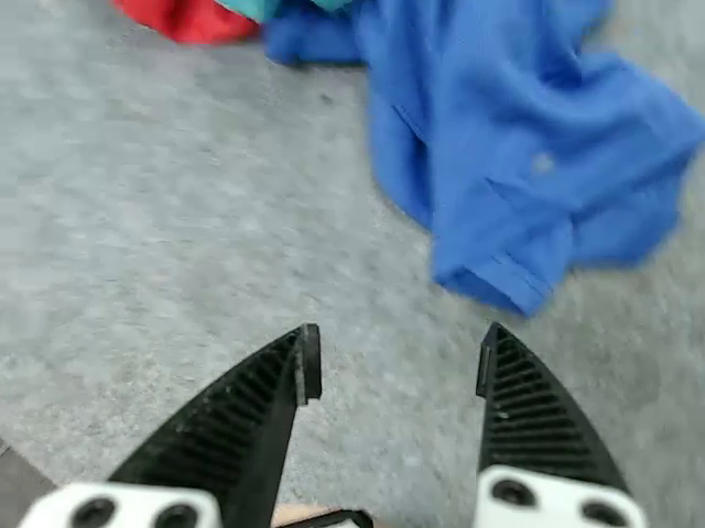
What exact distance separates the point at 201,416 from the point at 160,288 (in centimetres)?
16.0

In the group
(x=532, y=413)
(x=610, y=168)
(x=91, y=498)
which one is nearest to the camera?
(x=91, y=498)

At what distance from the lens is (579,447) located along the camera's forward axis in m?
0.086

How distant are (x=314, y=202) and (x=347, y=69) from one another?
6.2 centimetres

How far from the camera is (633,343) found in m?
0.223

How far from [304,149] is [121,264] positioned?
4.11 inches

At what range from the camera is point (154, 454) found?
0.279ft

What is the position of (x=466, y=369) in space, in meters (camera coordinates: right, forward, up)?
(0.057, 0.227, -0.050)

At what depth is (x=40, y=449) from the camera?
25.4 centimetres

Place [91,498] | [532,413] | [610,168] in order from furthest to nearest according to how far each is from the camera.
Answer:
1. [610,168]
2. [532,413]
3. [91,498]

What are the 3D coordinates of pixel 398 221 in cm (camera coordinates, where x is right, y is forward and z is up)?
(2.6, 22.3, 1.6)

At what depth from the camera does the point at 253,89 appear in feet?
0.765

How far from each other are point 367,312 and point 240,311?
0.059 metres

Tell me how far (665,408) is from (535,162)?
0.420ft

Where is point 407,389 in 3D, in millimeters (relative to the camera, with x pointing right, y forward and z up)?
(31, 229, -61)

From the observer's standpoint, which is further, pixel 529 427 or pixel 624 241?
pixel 624 241

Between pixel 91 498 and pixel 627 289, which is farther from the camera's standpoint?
pixel 627 289

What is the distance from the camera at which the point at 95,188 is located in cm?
24.3

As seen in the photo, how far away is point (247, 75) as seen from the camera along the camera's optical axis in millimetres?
234

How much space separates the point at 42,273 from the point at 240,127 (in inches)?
4.79

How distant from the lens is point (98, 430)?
0.808 feet

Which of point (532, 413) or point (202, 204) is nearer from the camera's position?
point (532, 413)

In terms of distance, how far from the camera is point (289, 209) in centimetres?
23.0
